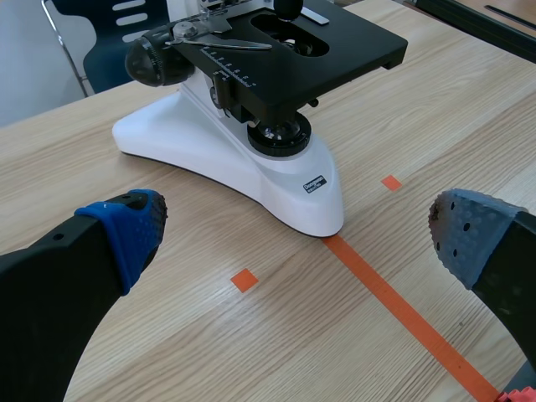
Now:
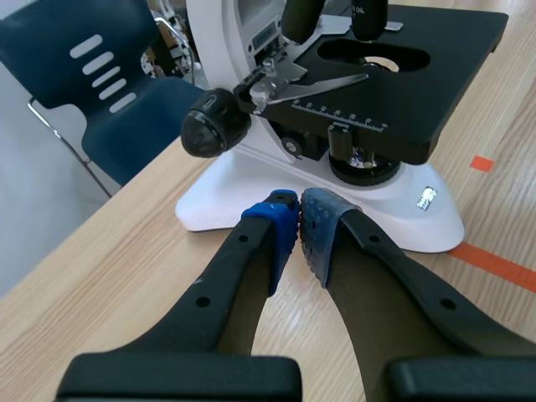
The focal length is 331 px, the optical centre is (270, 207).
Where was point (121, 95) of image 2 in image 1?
[138, 29]
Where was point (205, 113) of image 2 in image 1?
[152, 43]
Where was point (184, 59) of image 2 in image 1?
hidden
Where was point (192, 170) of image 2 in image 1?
hidden
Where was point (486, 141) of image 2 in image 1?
[405, 166]
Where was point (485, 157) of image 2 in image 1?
[397, 179]
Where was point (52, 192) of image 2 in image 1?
[39, 94]
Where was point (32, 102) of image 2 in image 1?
[46, 1]
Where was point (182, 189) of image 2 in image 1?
hidden
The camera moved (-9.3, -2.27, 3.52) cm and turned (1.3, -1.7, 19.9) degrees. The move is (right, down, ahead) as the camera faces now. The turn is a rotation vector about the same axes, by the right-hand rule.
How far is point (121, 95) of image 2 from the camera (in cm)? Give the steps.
Match in image 1: (138, 29)
Lens distortion: small
Corrected for the turn = (138, 29) rotated by (-1.3, 1.7, -19.9) degrees = (100, 93)
Parallax in x = 100 − 121 = -21 px
Pixels from centre = 100 − 270 = -170 px
Depth = (focal length × move right − pixels from centre × move ahead) ÷ parallax = (331 × (-9.3) − (-170) × 3.52) ÷ (-21) = (-3078.3 − (-598.4)) ÷ (-21) = -2479.9 ÷ (-21) = 118.1 cm
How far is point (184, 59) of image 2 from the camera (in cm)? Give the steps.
Match in image 1: hidden, so can't triangulate
Depth ≈ 180.4 cm
